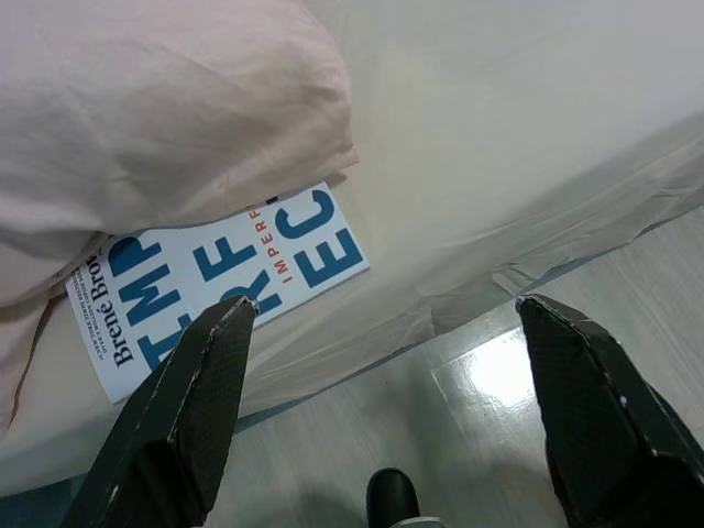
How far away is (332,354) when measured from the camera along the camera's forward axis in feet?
1.255

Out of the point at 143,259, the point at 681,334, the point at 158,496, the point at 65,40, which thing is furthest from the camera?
the point at 681,334

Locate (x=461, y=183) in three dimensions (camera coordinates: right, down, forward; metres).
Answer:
(0.082, -0.062, 0.351)

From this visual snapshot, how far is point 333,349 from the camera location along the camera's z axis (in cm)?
37.7

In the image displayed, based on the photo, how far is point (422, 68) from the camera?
37.5cm

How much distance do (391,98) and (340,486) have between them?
613mm

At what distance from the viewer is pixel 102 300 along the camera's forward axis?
0.334m

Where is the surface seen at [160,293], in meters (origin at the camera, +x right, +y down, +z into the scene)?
(-0.145, 0.022, 0.332)

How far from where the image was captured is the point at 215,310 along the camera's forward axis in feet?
0.320

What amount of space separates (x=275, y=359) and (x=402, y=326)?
0.394 feet

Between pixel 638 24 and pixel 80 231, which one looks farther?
pixel 638 24

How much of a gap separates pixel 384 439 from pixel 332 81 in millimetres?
610

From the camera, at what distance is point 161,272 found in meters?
0.336

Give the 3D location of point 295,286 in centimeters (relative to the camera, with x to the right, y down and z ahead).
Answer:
(-4.5, 1.7, 33.1)

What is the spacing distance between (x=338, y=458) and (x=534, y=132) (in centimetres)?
59.1

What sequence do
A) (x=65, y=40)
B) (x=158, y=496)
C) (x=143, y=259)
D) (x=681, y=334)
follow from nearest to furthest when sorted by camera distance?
(x=158, y=496) → (x=65, y=40) → (x=143, y=259) → (x=681, y=334)

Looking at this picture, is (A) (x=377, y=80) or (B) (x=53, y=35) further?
(A) (x=377, y=80)

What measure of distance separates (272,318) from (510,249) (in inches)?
8.56

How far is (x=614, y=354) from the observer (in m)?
0.080

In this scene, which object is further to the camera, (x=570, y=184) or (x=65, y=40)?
(x=570, y=184)

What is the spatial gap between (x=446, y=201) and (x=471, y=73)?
11.7cm

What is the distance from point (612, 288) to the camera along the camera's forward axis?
0.768m

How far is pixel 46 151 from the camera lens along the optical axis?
0.829 feet
